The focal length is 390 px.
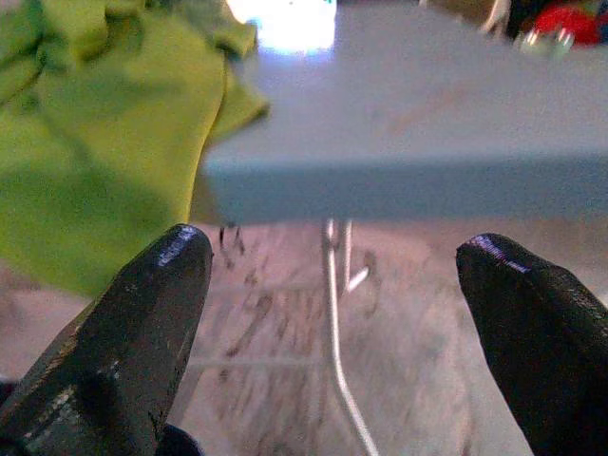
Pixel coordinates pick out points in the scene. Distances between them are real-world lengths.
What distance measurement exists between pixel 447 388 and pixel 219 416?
51.8 cm

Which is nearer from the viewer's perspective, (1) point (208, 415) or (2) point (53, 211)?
(2) point (53, 211)

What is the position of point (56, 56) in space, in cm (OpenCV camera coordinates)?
(-18.0, -12.3, 27.7)

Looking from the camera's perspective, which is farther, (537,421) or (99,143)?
(99,143)

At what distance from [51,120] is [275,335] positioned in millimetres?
858

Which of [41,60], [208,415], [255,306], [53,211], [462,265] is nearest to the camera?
[462,265]

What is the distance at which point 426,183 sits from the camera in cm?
20.7

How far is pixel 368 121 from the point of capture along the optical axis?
0.819ft

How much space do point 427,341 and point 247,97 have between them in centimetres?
87.7

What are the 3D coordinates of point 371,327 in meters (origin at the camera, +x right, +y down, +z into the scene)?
(0.176, 0.266, 1.004)

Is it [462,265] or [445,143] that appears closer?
[462,265]

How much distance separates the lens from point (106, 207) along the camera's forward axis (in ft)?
0.618

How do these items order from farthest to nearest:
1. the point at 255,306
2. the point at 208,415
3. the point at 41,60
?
1. the point at 255,306
2. the point at 208,415
3. the point at 41,60

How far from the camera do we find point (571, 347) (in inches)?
2.42

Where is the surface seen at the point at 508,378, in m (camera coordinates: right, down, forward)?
(0.042, 0.032, 0.080)

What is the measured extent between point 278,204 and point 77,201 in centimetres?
10.1

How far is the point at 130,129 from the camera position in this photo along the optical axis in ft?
0.652

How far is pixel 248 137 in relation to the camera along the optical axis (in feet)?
0.741

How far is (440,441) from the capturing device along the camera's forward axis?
788 millimetres

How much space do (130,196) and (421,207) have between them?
0.151 m

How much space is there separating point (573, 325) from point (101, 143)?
0.207 m

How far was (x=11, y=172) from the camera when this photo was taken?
0.194 meters

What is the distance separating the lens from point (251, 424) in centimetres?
84.2
